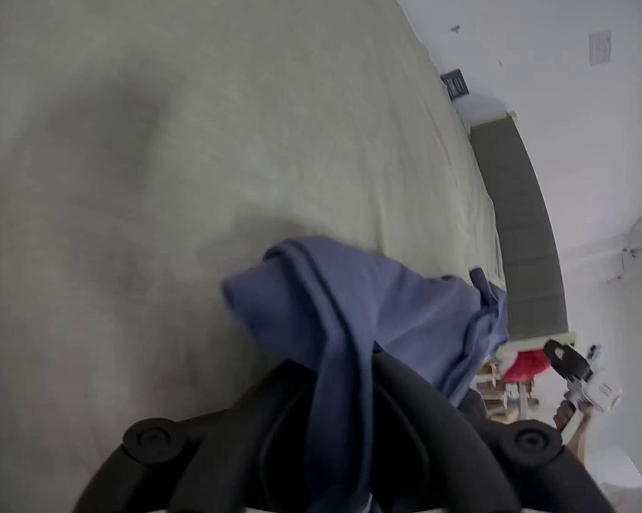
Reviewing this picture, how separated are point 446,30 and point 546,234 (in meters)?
0.980

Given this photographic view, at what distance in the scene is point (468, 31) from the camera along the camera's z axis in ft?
2.198

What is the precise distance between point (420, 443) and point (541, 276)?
1.138 meters

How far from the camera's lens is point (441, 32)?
0.712 meters

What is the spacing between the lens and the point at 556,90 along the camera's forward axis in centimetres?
79.1

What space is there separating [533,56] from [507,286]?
112.1 centimetres

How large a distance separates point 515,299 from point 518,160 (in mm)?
675

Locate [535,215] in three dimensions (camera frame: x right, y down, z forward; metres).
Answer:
(0.924, -0.152, 0.848)

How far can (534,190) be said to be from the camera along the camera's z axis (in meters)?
0.868

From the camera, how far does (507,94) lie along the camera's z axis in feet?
3.061

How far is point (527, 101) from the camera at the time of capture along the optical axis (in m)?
0.932

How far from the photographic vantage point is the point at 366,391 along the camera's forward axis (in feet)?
0.252

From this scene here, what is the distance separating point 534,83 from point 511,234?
2.841ft

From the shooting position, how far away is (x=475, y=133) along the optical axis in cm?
110.4

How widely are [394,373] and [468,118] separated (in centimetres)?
155.0

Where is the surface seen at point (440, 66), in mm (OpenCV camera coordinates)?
(544, -877, 883)

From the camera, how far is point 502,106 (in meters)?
1.025

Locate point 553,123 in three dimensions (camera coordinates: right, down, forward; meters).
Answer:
(1.469, -0.801, 1.017)
